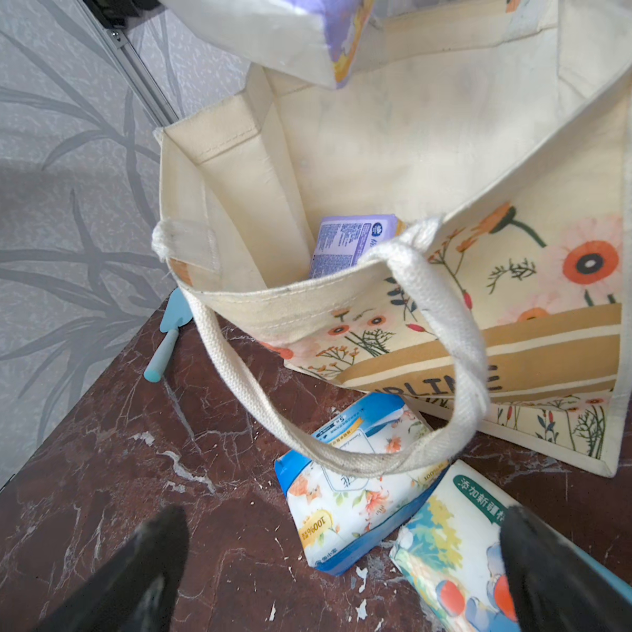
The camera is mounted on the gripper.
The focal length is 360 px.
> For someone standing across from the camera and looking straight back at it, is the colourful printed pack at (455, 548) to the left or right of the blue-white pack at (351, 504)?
left
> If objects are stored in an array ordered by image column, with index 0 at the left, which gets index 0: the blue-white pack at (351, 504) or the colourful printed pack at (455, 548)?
the blue-white pack
